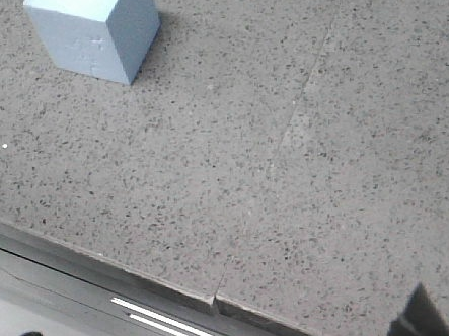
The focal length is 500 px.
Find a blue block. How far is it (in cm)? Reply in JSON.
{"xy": [91, 31], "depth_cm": 31.5}
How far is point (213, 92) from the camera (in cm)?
34.8
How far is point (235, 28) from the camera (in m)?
0.37
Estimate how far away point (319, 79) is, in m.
0.34
